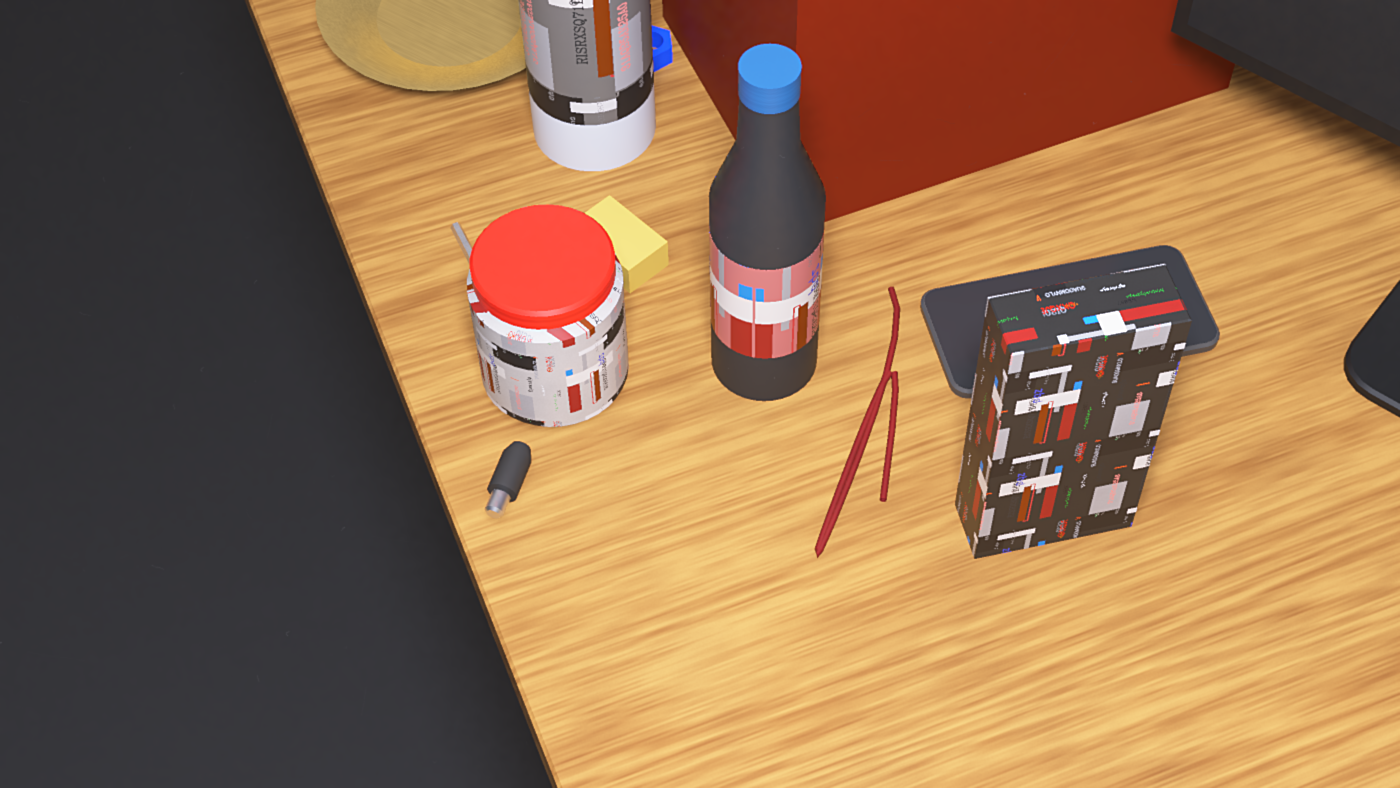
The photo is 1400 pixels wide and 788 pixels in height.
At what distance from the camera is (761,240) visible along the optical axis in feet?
3.38

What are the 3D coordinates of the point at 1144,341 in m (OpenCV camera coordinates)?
(0.206, -0.024, 0.951)

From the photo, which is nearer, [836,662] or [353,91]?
[836,662]

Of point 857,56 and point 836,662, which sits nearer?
point 836,662

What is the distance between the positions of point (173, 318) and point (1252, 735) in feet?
4.33

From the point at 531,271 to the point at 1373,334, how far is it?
0.47m

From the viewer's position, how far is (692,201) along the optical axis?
1230 mm

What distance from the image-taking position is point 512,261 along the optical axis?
107.2cm

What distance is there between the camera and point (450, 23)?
131.6cm

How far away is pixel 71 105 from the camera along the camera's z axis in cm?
221.6

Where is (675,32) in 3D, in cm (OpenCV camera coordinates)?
(-1.6, -23.1, 130.7)

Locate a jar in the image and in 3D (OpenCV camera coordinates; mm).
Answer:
(548,315), at (-78, -40, 1053)

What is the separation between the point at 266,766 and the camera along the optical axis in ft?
5.75

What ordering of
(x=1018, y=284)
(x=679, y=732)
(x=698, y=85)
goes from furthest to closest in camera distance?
1. (x=698, y=85)
2. (x=1018, y=284)
3. (x=679, y=732)

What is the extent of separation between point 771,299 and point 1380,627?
35.6 cm

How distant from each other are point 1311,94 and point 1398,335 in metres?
0.14

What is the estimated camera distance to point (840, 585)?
1072 mm

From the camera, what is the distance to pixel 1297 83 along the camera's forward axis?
3.698 ft
